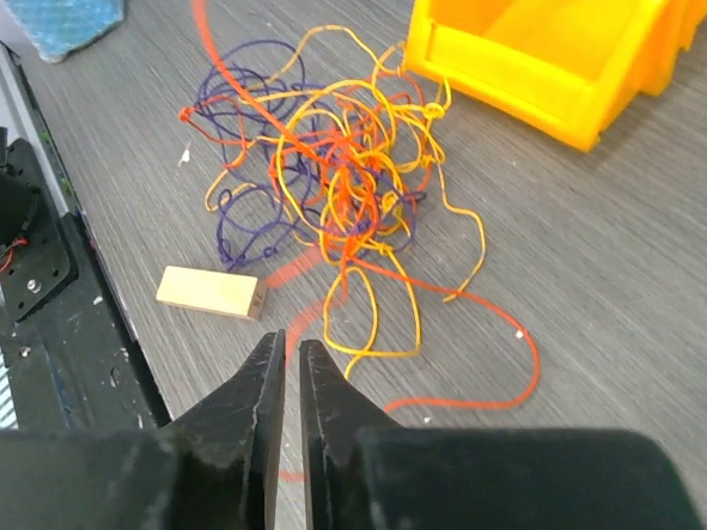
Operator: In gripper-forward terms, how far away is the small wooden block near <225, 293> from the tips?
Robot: 12 cm
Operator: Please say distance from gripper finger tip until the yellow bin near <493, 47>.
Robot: 21 cm
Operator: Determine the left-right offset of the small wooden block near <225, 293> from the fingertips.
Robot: 4 cm left
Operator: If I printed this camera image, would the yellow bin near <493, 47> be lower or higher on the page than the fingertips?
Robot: higher
